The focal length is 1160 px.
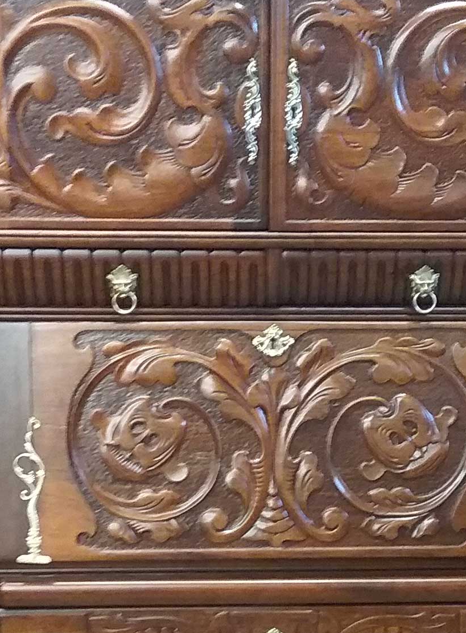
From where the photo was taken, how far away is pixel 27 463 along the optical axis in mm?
1355

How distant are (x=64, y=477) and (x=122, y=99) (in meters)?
0.43

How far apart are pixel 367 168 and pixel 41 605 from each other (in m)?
0.64

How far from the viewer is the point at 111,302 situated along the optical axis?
4.43ft

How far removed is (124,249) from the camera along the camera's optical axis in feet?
4.33

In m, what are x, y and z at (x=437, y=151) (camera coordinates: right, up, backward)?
(0.23, 0.18, -1.32)

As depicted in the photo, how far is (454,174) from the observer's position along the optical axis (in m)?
1.32

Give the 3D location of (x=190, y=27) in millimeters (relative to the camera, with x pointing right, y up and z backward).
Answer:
(-44, 304, -1290)

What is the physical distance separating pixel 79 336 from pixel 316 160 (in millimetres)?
335

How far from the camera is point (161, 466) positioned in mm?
1371

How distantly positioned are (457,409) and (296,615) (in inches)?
12.5

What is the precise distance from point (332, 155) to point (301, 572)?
1.63 ft

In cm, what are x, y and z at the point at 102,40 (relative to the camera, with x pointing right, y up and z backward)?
(-14, 29, -129)

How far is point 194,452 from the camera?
137cm

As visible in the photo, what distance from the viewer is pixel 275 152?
51.4 inches

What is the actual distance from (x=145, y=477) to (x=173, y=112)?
416mm

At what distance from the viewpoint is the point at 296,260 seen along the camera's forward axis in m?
1.33

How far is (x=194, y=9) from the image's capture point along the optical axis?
1.29m
